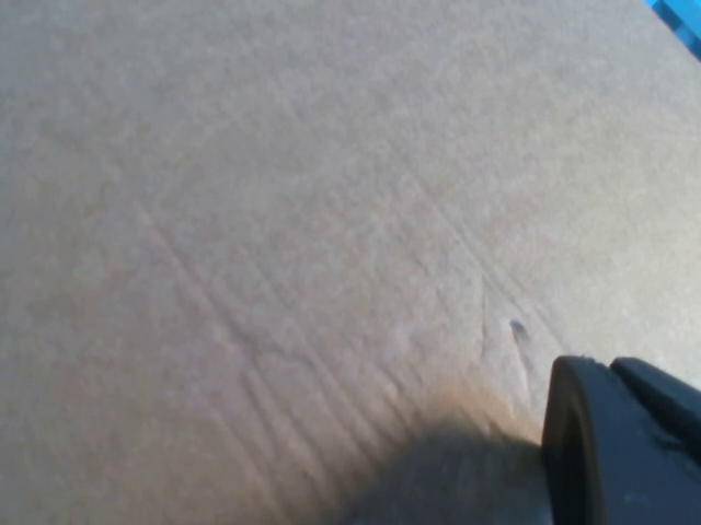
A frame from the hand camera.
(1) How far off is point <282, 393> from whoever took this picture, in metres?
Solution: 0.099
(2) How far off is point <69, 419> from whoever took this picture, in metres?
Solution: 0.085
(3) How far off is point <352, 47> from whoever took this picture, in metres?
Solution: 0.147
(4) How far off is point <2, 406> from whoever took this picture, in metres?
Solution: 0.082
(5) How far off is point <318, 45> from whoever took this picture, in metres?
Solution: 0.143
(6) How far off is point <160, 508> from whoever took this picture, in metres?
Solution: 0.084
